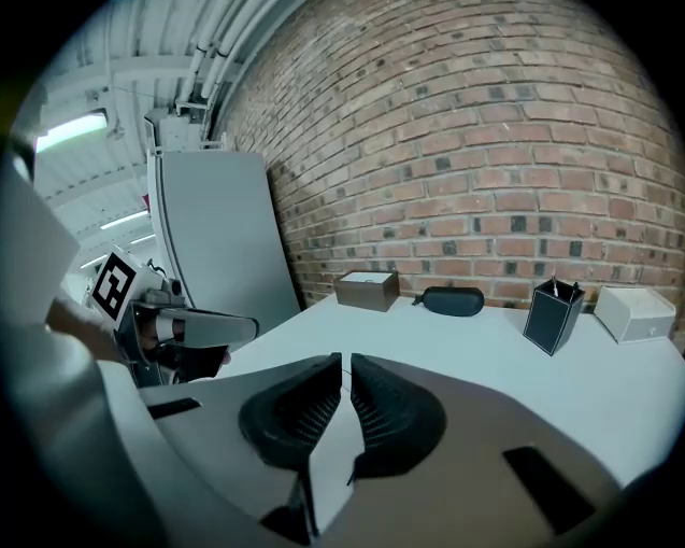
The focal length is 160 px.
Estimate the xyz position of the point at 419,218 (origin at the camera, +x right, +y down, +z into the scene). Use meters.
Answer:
(0.230, -0.167, 0.441)

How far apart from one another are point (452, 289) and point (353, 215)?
41.3 centimetres

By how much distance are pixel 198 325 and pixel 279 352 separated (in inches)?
13.42

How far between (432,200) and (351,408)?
0.526 metres

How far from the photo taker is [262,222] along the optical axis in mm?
734

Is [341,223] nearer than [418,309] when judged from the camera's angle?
No

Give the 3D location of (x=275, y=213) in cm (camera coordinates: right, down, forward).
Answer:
(-39.6, -35.7, 89.5)

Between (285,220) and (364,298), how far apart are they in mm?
639

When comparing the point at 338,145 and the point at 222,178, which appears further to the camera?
the point at 222,178

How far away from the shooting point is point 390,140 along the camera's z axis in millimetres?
400

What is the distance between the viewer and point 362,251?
24.08 inches

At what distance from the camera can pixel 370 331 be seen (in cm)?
41.7

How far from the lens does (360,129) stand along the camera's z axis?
0.438m

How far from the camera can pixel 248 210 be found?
675mm

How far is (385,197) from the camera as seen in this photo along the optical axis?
48.3 centimetres

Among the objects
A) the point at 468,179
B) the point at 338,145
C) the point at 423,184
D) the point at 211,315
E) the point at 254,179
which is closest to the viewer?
the point at 211,315

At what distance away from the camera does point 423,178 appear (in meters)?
0.393

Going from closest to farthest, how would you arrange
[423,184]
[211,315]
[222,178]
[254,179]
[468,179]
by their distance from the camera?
[211,315] < [468,179] < [423,184] < [222,178] < [254,179]

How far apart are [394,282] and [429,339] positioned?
0.230 m

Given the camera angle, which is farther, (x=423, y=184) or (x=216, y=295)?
(x=216, y=295)

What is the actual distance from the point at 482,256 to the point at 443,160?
0.282 meters

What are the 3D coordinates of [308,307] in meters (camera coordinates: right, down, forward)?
(-0.218, 0.211, 1.005)

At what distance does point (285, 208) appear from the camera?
82.0 cm
